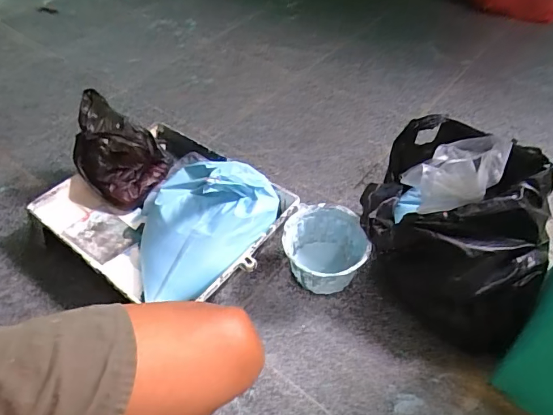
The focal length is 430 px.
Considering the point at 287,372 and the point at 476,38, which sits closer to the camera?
the point at 287,372

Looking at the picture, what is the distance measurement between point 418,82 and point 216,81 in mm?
495

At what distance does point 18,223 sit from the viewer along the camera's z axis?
74.8 centimetres

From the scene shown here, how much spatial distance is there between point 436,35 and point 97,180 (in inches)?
39.81

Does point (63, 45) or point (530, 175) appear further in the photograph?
point (63, 45)

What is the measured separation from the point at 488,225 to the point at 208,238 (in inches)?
14.63

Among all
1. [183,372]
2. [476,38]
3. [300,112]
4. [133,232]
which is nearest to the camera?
[183,372]

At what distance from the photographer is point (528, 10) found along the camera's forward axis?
127.7 cm

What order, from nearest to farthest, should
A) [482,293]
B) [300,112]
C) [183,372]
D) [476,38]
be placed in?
[183,372], [482,293], [300,112], [476,38]

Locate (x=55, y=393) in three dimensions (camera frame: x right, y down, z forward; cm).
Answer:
(-17.7, 14.8, 33.6)

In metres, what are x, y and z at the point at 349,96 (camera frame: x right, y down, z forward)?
(0.170, -0.260, 1.033)

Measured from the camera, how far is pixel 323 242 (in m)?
0.711

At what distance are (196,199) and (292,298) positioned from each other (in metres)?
0.213

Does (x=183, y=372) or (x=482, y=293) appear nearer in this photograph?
(x=183, y=372)

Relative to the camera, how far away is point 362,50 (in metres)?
1.210

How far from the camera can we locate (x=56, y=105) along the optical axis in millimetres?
1016

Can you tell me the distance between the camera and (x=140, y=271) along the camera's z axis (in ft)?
2.183

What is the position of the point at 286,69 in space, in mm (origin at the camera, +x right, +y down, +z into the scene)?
(25, -360, 1135)

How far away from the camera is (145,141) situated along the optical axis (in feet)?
2.443

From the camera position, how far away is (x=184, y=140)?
81.7 cm

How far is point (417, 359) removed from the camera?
603 mm

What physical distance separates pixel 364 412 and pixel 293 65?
88.7 cm

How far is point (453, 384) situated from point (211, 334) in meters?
0.358
